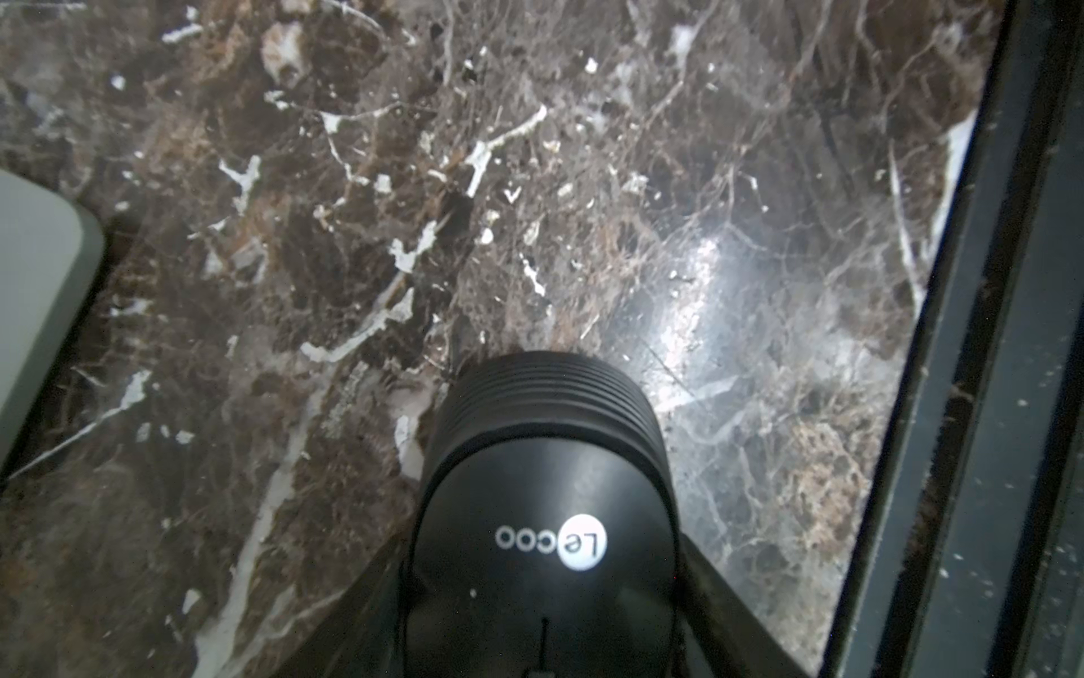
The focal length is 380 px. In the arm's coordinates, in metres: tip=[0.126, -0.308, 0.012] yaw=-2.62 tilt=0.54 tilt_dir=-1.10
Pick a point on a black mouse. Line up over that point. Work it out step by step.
Black mouse: at (542, 457)
Going straight down, the gripper lands at: (538, 553)
Offset right in the image ~ 0.000 m
Offset up in the image ~ 0.028 m
Image right, in the arm's axes = (cos(yaw), sin(yaw)) = (cos(-2.62), sin(-2.62)) = (-0.867, -0.498)
Image up, in the arm's axes = (-sin(yaw), cos(yaw)) = (0.498, -0.867)
Move = offset right * image right + offset up * image up = 0.000 * (-0.867, -0.498) + 0.028 * (0.498, -0.867) = (0.014, -0.024) m
New position = tip + move = (0.126, -0.308) + (0.014, -0.024) = (0.140, -0.332) m
Distance to move = sqrt(0.014**2 + (-0.024)**2) = 0.028 m
Lined up before moving (within 0.02 m)? 0.028 >= 0.02, so no
